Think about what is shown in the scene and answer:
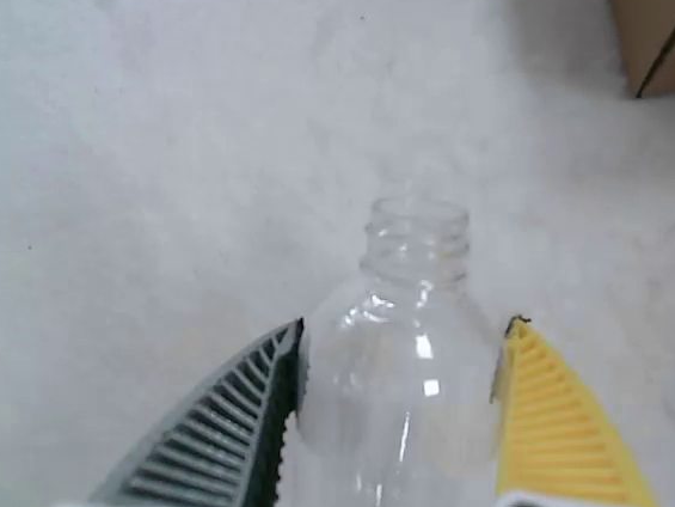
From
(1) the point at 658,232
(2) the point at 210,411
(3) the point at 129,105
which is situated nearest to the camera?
(2) the point at 210,411

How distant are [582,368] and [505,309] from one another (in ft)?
0.087

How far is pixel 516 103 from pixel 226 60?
10.7cm

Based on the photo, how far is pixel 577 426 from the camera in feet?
0.325

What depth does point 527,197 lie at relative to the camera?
0.544 ft

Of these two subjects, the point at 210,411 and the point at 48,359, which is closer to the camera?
the point at 210,411

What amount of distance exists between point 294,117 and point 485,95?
0.216ft

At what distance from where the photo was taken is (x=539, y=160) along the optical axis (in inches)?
6.57

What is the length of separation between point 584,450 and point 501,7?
0.145 metres

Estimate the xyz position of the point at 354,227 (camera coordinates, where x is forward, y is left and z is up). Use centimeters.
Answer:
(17.8, -0.6, 0.9)

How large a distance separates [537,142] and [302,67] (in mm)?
86

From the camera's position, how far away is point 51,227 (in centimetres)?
21.0

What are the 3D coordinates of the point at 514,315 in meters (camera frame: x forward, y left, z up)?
(0.160, -0.053, -0.018)

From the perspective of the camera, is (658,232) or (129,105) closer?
(658,232)

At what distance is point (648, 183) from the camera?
0.157 m

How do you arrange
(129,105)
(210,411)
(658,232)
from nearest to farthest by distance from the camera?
1. (210,411)
2. (658,232)
3. (129,105)

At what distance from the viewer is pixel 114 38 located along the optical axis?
221 millimetres

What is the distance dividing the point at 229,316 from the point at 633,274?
126mm

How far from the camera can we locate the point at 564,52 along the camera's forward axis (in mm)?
171

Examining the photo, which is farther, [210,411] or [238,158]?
[238,158]

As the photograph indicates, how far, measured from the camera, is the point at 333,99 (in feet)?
0.621

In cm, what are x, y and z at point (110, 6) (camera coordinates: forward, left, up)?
(22.5, 9.3, 10.1)

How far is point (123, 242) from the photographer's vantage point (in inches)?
7.88
